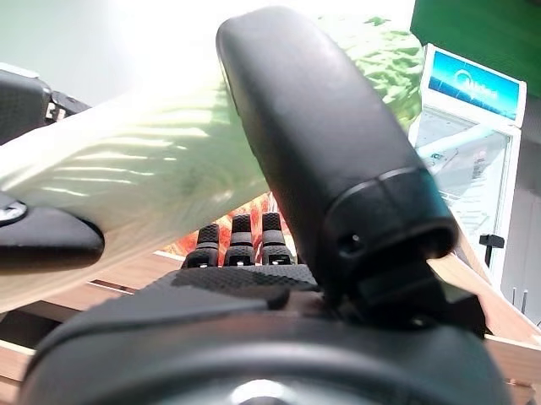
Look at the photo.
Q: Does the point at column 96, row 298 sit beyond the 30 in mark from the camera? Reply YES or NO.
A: NO
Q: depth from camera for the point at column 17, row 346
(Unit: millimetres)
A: It's about 333 mm away.
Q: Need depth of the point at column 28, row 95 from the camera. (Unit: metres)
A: That's 0.136 m.
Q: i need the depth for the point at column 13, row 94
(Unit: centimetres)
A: Looks like 13.4 cm.
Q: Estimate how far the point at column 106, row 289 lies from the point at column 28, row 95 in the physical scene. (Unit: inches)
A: It comes to 10.8 in.
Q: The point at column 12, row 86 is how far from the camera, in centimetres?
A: 13.2 cm.
